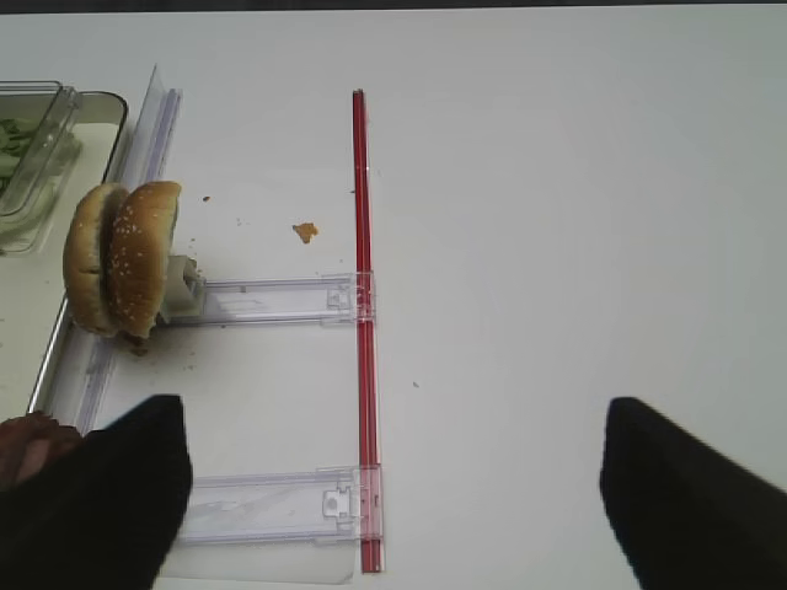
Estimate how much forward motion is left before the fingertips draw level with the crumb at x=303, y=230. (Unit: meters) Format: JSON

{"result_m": 0.329}

